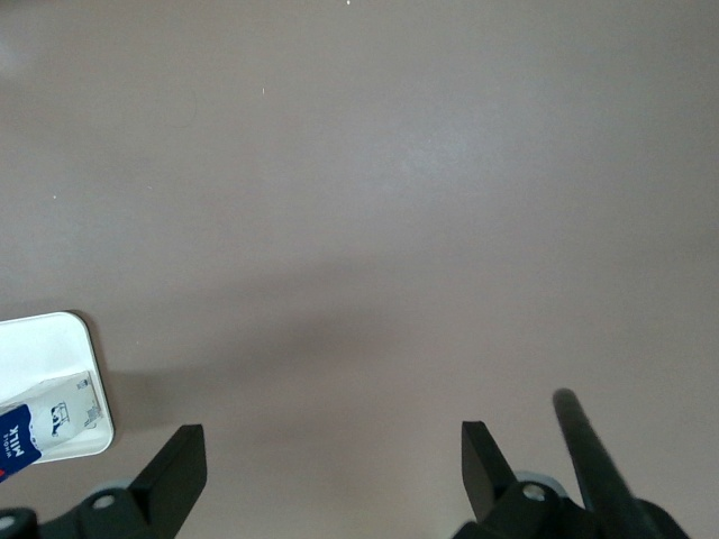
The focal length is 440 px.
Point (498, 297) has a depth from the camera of 24 inches.
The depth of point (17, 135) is 23 inches.
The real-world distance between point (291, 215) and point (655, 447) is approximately 25 inches.
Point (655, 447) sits 25 inches from the camera.
